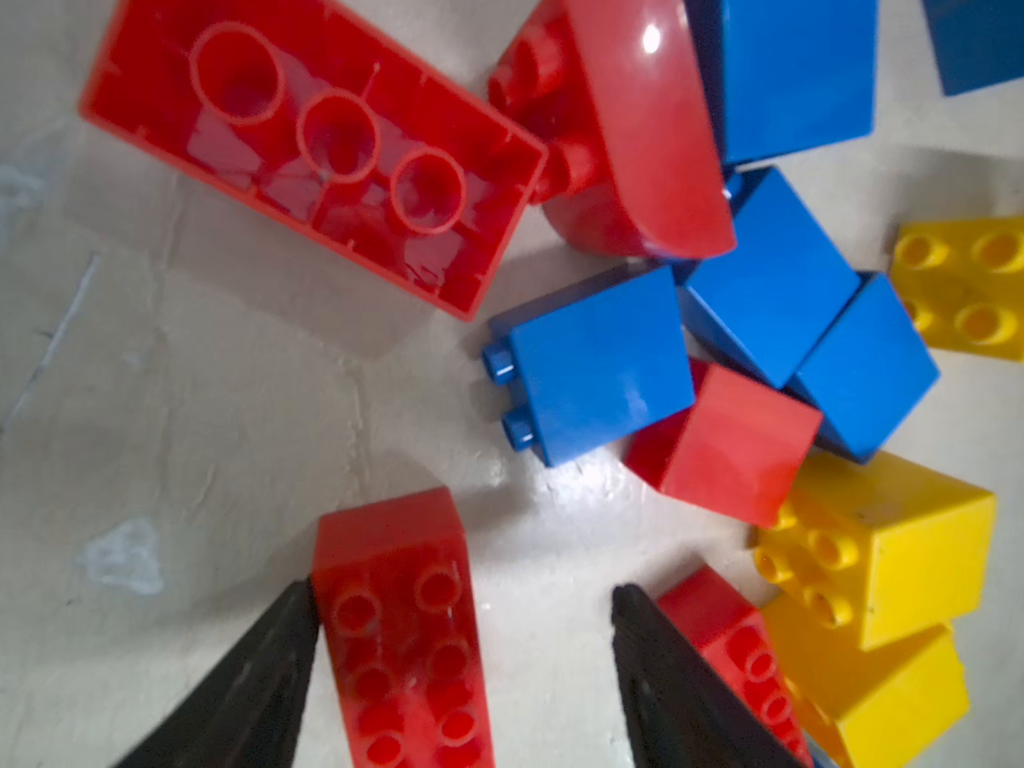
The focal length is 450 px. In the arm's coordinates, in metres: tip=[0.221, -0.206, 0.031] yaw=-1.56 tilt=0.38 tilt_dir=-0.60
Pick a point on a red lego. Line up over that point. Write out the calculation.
Red lego: pixel (390, 557)
Going straight down, the gripper lands at: (464, 613)
Offset right in the image: about -0.016 m
Offset up in the image: about 0.014 m
Image right, in the arm's axes = (cos(yaw), sin(yaw)) = (cos(-1.56), sin(-1.56)) = (0.011, -1.000)
Image up, in the arm's axes = (-sin(yaw), cos(yaw)) = (1.000, 0.011)
Move = offset right * image right + offset up * image up = -0.016 * (0.011, -1.000) + 0.014 * (1.000, 0.011) = (0.014, 0.016) m
New position = tip + move = (0.221, -0.206) + (0.014, 0.016) = (0.235, -0.190) m
Distance to move = sqrt(0.014^2 + 0.016^2) = 0.021 m
Already lined up (within 0.02 m)? 0.021 >= 0.02, so no
